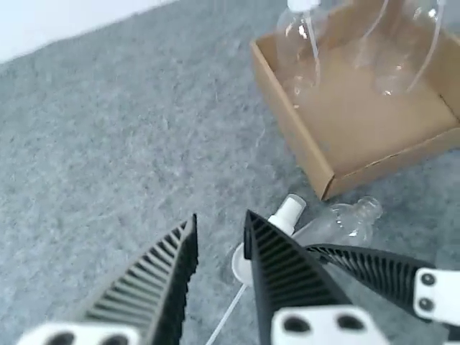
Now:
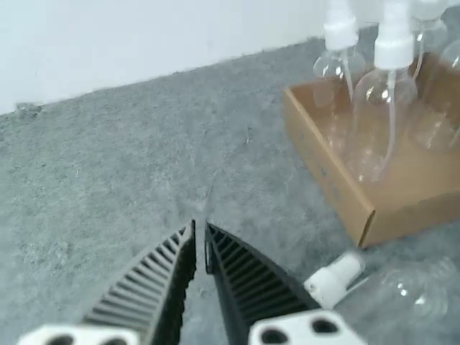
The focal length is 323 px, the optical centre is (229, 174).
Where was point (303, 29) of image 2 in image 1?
out of view
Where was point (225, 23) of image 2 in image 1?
out of view
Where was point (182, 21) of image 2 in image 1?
out of view
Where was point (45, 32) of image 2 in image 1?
out of view
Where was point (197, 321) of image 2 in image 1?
hidden
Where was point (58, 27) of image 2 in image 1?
out of view
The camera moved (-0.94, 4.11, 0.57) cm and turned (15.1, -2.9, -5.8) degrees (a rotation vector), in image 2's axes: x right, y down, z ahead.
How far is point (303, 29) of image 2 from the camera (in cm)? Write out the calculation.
Match in image 1: out of view, so can't triangulate
Estimated depth ≈ 44.4 cm
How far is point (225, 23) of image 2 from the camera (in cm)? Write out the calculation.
Match in image 1: out of view, so can't triangulate
Estimated depth ≈ 41.3 cm
